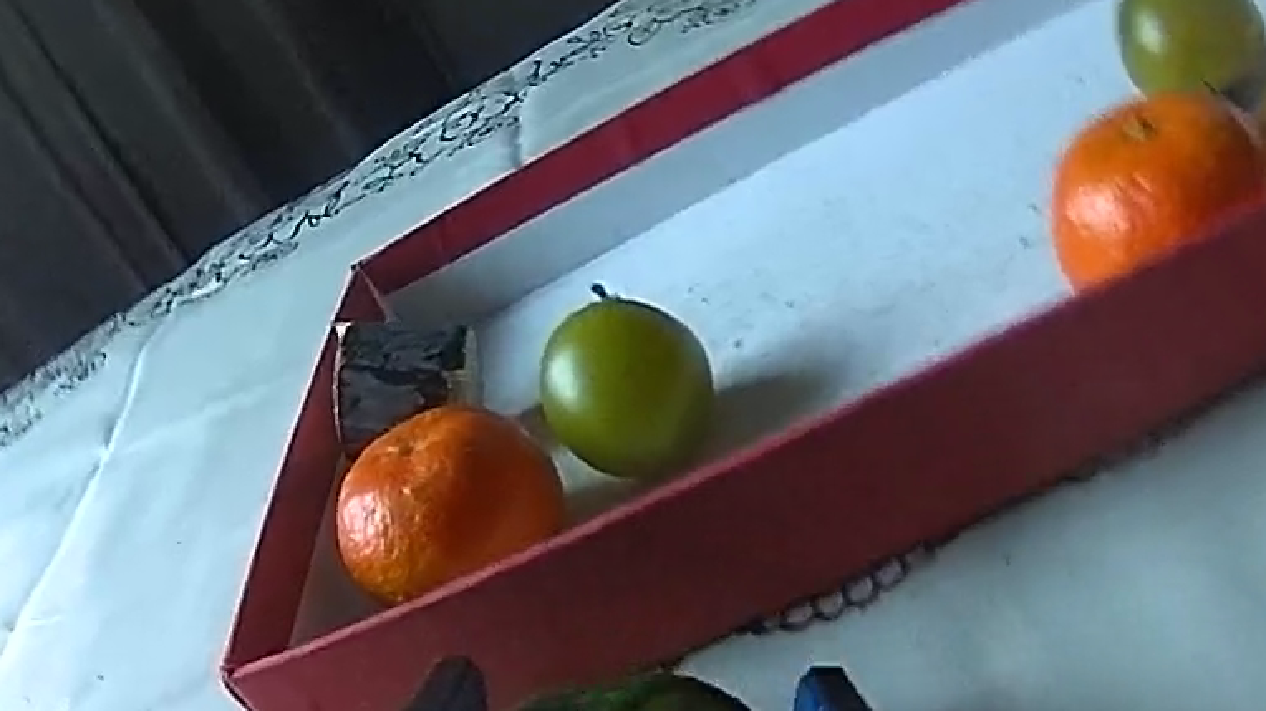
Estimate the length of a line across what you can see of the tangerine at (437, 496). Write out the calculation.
Actual size ≈ 4.4 cm
Edge pixels: (336, 541), (543, 449)
Apparent size = √((543 − 336)² + (541 − 449)²) = 227 px
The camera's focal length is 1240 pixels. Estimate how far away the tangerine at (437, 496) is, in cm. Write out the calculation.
Distance from the camera = focal length × actual size / apparent size = 1240 × 4.4 / 227 = 24.0 cm
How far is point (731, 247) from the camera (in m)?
0.32
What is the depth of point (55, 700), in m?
0.31
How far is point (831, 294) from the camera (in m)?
0.27
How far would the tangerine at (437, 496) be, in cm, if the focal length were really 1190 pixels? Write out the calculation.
Distance from the camera = focal length × actual size / apparent size = 1190 × 4.4 / 227 = 23.1 cm
